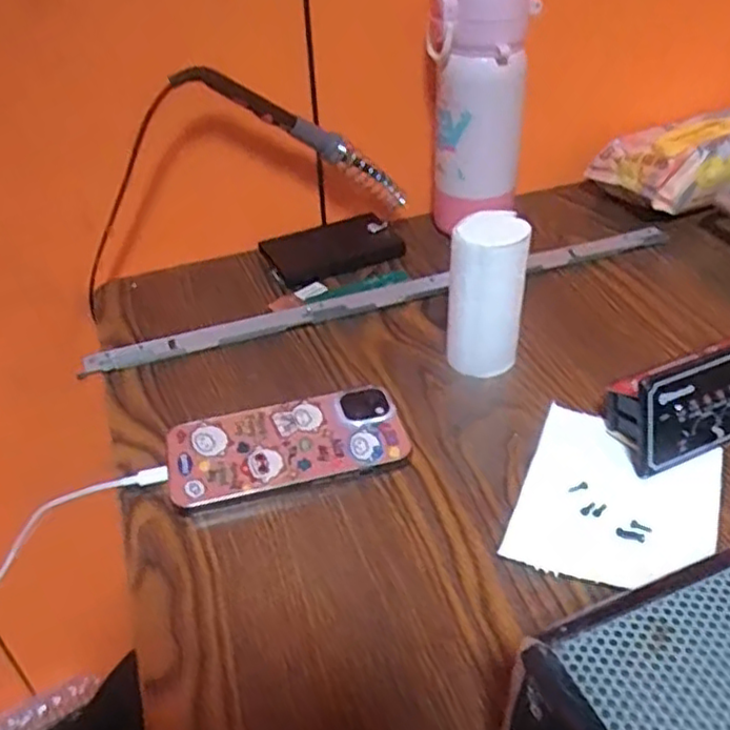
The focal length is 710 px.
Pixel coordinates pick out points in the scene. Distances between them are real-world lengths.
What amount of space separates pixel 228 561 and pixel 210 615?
3.4 cm

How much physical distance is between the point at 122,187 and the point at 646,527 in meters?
0.370

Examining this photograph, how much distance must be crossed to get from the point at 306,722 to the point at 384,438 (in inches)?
6.44

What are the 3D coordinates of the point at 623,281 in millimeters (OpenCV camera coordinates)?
(205, -66, 560)

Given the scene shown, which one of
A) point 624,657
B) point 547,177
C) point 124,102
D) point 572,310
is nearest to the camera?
point 624,657

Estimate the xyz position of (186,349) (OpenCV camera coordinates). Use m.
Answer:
(-0.130, -0.011, 0.515)

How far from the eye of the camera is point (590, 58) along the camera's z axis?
25.26 inches

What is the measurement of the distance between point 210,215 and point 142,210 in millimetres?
63

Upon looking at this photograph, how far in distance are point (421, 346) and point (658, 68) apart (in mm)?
392

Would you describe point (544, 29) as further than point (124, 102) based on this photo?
Yes

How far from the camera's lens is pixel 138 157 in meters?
0.441

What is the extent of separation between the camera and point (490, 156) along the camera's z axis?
21.50 inches

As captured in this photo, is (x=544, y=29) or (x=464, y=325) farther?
(x=544, y=29)

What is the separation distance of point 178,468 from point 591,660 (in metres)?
0.265

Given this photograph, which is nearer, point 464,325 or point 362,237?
point 464,325

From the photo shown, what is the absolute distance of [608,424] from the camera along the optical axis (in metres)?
0.430

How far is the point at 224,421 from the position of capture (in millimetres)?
441

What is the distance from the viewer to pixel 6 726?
2.692 ft

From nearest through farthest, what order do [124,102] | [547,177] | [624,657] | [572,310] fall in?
[624,657] < [124,102] < [572,310] < [547,177]

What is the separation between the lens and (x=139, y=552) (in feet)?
1.262

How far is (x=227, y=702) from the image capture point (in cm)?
31.9

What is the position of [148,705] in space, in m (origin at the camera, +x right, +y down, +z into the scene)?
(-0.098, 0.154, 0.321)

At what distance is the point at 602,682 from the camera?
219 millimetres
